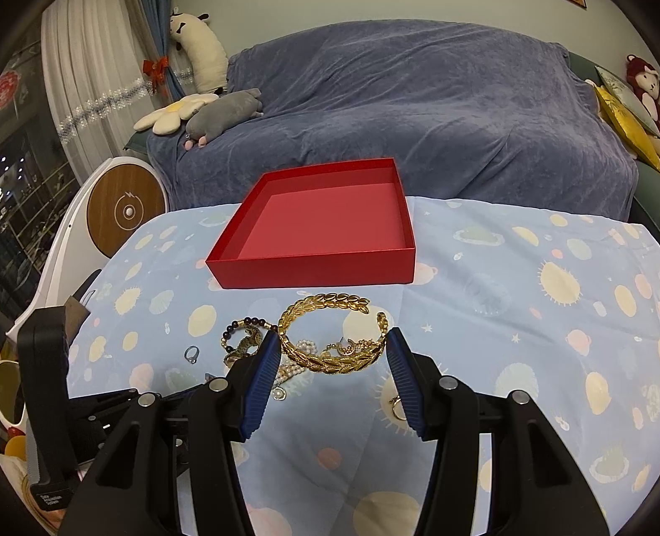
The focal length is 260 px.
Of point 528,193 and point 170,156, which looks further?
point 170,156

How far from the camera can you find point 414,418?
6.9cm

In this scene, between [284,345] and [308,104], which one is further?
[308,104]

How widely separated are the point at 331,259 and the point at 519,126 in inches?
35.17

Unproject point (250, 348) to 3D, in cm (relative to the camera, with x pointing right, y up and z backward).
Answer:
(-8.2, -8.3, -24.8)

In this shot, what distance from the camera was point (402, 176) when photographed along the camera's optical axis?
29.91 inches

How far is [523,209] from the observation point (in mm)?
327

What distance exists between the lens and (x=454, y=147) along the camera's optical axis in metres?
0.662

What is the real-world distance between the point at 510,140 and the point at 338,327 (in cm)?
81.3

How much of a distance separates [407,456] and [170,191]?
1359 mm

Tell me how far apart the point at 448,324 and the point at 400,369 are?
0.158m

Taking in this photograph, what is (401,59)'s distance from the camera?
33.27 inches

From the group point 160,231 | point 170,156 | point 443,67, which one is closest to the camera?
point 160,231

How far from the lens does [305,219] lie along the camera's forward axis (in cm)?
39.4

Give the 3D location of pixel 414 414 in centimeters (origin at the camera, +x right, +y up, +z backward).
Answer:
(2.7, -4.7, -7.0)

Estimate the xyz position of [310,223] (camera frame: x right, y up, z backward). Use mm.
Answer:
(-29, 68, -385)

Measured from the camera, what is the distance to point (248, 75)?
1178mm

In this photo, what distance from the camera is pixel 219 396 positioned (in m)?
0.067

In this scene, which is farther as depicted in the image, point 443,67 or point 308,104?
point 308,104

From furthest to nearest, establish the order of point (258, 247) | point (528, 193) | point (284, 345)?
point (528, 193) → point (258, 247) → point (284, 345)

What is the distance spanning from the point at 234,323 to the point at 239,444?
0.417 ft

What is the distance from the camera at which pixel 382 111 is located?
2.640 feet

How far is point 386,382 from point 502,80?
1.314 m
